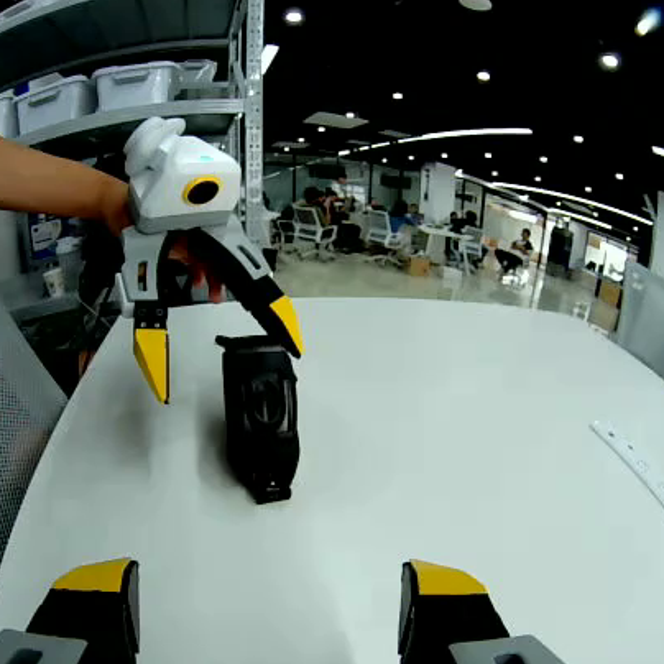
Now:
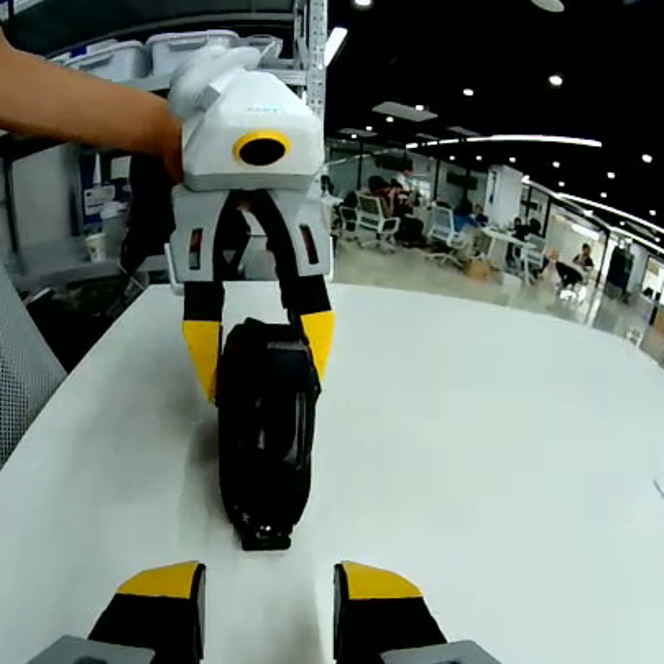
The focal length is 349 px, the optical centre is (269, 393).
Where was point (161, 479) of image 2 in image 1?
[178, 464]
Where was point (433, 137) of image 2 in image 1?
[364, 142]
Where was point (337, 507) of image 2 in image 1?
[320, 465]
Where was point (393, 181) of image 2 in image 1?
[328, 190]
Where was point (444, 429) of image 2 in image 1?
[394, 402]
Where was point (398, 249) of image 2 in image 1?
[337, 255]
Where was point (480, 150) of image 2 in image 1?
[412, 150]
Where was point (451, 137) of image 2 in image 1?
[382, 140]
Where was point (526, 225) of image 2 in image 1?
[462, 218]
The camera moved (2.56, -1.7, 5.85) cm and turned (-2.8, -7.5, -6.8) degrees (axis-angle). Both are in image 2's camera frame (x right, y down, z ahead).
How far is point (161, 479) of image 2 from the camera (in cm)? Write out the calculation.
Match in image 1: (178, 464)
Lens distortion: small
Corrected for the turn = (178, 464) rotated by (2.8, 7.5, 6.8) degrees = (219, 437)
Parallax in x = 219 - 161 = 58 px
Pixels from centre = 219 - 269 = -50 px
Depth = (focal length × move right - pixels from centre × move ahead) / parallax = (349 × 2.56 - (-50) × 5.85) / 58 = (893.44 - (-292.5)) / 58 = 1185.94 / 58 = 20.4 cm
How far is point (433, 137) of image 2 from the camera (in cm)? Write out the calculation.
Match in image 1: (364, 142)
Lens distortion: too large to triangulate
Depth by eye ≈ 378.2 cm
